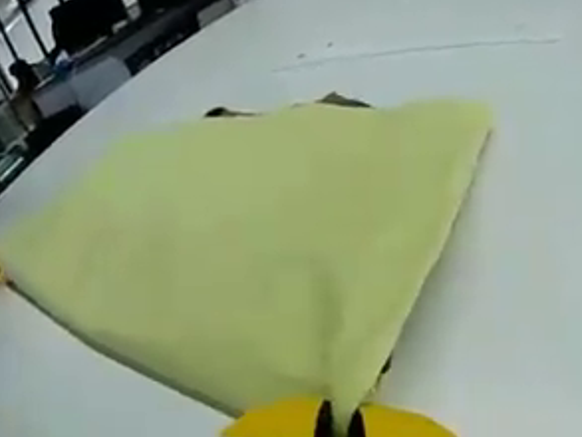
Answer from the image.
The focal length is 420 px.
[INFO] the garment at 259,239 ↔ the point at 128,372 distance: 8.9 cm
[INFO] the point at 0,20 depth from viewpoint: 447.8 cm
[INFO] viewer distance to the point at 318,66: 39.2 cm
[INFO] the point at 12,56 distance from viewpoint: 483.6 cm
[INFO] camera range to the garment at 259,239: 19.0 cm
